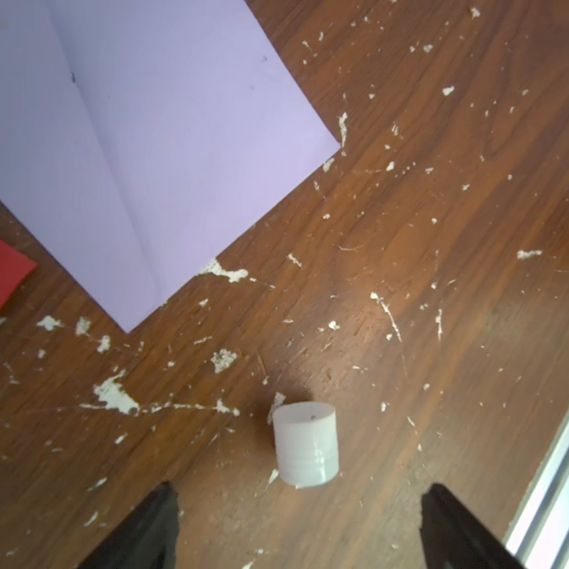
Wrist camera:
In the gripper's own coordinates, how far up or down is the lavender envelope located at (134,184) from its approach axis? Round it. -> Up by 7 centimetres.
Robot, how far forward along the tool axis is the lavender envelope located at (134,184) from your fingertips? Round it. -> 6 centimetres.
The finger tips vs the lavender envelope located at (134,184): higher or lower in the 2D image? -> Lower.
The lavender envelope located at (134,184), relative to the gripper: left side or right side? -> Left.
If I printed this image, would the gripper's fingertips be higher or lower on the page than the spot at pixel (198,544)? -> Higher.
